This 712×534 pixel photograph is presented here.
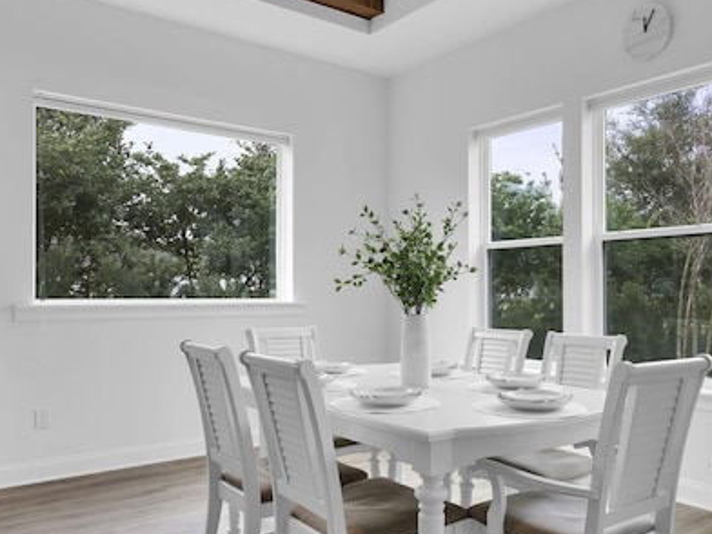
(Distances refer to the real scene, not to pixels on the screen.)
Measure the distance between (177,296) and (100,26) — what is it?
5.69 ft

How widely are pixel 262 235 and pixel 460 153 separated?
1567 mm

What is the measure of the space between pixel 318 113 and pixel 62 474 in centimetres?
302

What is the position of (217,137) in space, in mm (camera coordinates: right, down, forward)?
(-958, -903, 4986)

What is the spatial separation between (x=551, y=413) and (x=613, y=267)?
2.16 metres

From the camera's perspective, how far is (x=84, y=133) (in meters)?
4.48

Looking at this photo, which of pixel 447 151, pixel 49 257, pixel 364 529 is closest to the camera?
pixel 364 529

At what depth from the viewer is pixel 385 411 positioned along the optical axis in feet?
7.13

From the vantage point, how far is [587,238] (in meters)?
4.11

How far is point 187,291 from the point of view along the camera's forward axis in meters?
4.80

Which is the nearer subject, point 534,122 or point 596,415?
point 596,415

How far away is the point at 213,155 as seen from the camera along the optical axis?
4968 millimetres

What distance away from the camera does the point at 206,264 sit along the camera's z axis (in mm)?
4897

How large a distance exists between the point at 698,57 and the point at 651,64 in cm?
28

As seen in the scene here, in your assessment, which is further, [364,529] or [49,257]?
[49,257]

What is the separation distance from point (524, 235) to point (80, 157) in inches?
113

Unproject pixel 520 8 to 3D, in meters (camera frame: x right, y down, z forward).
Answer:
(1.02, -1.60, 4.28)

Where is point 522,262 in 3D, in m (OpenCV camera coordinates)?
(1.14, -0.03, 4.68)

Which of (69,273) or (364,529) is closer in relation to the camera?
(364,529)

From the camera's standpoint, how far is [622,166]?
13.2 ft

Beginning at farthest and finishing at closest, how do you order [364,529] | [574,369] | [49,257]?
[49,257]
[574,369]
[364,529]

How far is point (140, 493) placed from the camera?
12.7 ft

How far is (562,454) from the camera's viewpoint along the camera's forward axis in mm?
2694
